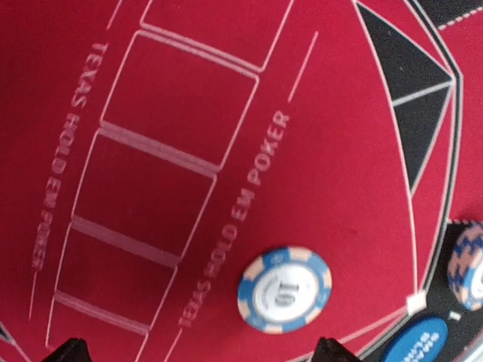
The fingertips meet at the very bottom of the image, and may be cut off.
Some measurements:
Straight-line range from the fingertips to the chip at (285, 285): 0.044 m.
